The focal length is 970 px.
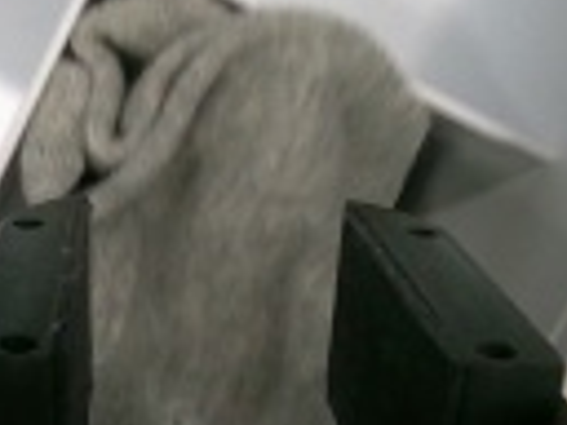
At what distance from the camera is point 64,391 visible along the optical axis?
0.243 ft

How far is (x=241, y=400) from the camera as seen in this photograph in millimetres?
113

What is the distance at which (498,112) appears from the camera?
0.141m

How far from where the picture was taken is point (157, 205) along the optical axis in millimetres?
114

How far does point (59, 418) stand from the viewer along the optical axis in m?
0.073

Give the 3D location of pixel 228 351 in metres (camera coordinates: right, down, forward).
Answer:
(-0.007, 0.016, 0.112)

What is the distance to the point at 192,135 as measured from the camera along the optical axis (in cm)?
12.0

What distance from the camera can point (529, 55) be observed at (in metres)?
0.140

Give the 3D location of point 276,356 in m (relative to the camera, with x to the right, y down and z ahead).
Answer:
(-0.001, 0.017, 0.113)

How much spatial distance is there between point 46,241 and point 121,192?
0.090ft

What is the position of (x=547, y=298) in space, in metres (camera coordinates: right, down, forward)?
(0.028, 0.009, 0.110)

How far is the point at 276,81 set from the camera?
11.0 centimetres

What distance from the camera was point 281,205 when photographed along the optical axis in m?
0.107
